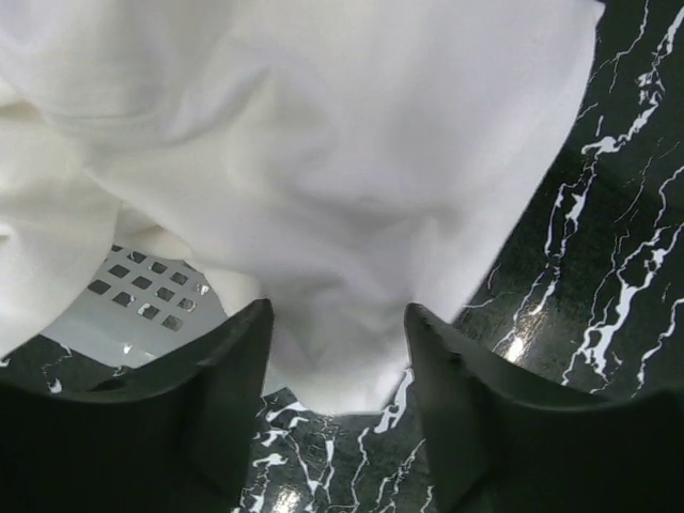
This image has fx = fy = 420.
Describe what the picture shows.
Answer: A white cloth is draped over a light-coloured container with square holes, on a dark marble-patterned surface with white veins, with two dark gripper fingers at the bottom.
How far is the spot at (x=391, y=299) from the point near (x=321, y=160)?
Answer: 5.2cm
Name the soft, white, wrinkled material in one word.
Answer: Fabric
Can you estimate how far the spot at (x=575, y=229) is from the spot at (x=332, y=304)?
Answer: 18.7cm
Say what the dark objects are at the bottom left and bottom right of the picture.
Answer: They are the two fingers of a gripper.
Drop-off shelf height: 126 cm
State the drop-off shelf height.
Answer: 126 cm
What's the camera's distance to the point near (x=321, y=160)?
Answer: 12.2cm
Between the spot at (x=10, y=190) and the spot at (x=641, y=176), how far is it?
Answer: 30.7cm
